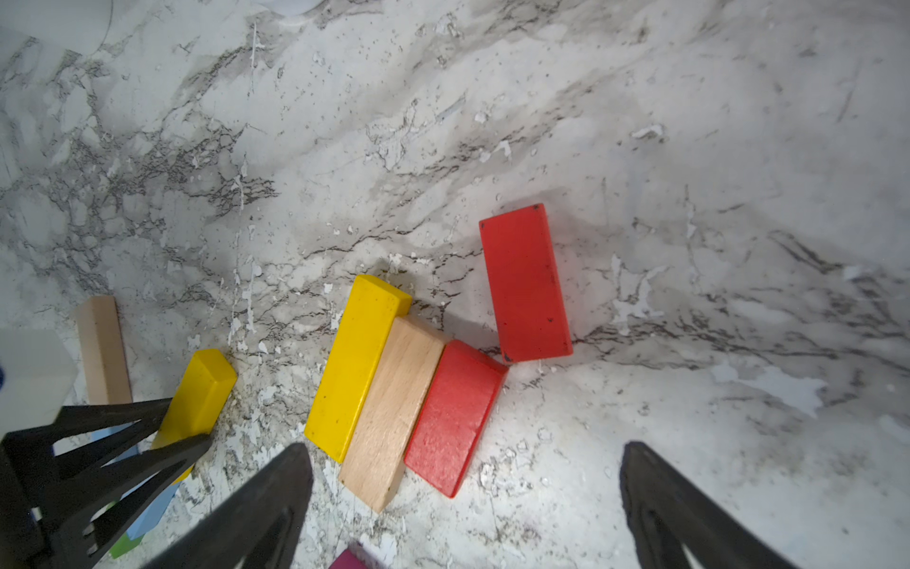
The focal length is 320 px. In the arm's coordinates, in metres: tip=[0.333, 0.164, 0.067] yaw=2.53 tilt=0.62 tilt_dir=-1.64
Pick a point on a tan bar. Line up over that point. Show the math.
Tan bar: pixel (393, 409)
Spot straight below the gripper: (504, 402)
Error right in the picture ≈ -0.053 m
Error up in the picture ≈ -0.004 m
Picture right, in the arm's axes = (cos(yaw), sin(yaw)) = (cos(2.53), sin(2.53)) = (-0.819, 0.574)
Picture up, in the arm's axes = (-sin(yaw), cos(yaw)) = (-0.574, -0.819)
Move = error right × picture right + error up × picture up = -0.053 × (-0.819, 0.574) + (-0.004) × (-0.574, -0.819) = (0.046, -0.027) m
Goal = tip + move = (0.333, 0.164) + (0.046, -0.027) = (0.379, 0.137) m
Distance to move = √(0.046² + (-0.027)²) = 0.053 m
Lined up before the move (within 0.02 m)? 0.053 ≥ 0.02, so no
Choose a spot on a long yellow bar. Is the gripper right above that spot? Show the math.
Long yellow bar: pixel (354, 364)
Spot straight below the gripper: (504, 402)
Error right in the picture ≈ -0.077 m
Error up in the picture ≈ 0.014 m
Picture right, in the arm's axes = (cos(yaw), sin(yaw)) = (cos(2.53), sin(2.53)) = (-0.819, 0.574)
Picture up, in the arm's axes = (-sin(yaw), cos(yaw)) = (-0.574, -0.819)
Move = error right × picture right + error up × picture up = -0.077 × (-0.819, 0.574) + 0.014 × (-0.574, -0.819) = (0.055, -0.056) m
Goal = tip + move = (0.333, 0.164) + (0.055, -0.056) = (0.388, 0.108) m
Distance to move = √(0.055² + (-0.056)²) = 0.078 m
Lined up (within 0.02 m)? 0.078 ≥ 0.02, so no
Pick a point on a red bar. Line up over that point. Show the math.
Red bar: pixel (455, 419)
Spot straight below the gripper: (504, 402)
Error right in the picture ≈ -0.020 m
Error up in the picture ≈ -0.005 m
Picture right, in the arm's axes = (cos(yaw), sin(yaw)) = (cos(2.53), sin(2.53)) = (-0.819, 0.574)
Picture up, in the arm's axes = (-sin(yaw), cos(yaw)) = (-0.574, -0.819)
Move = error right × picture right + error up × picture up = -0.020 × (-0.819, 0.574) + (-0.005) × (-0.574, -0.819) = (0.019, -0.007) m
Goal = tip + move = (0.333, 0.164) + (0.019, -0.007) = (0.352, 0.157) m
Distance to move = √(0.019² + (-0.007)²) = 0.02025 m
Lined up before the move (within 0.02 m)? 0.02025 ≥ 0.02, so no
